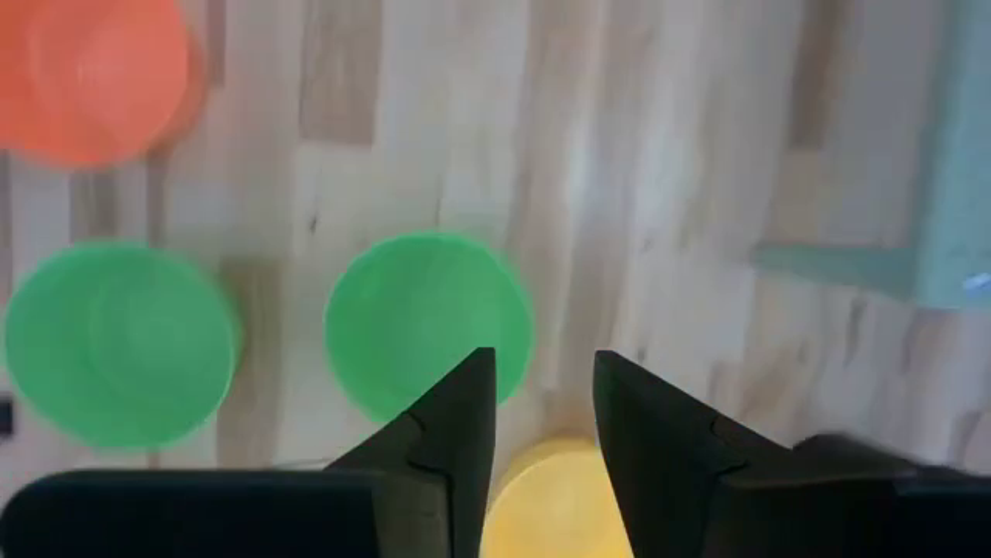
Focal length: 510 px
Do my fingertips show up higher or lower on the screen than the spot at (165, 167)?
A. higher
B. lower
B
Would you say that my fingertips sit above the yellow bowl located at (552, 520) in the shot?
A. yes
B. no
A
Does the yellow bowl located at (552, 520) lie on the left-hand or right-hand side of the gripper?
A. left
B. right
B
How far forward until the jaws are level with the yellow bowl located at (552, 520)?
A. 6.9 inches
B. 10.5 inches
A
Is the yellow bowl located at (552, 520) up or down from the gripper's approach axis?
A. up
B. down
B
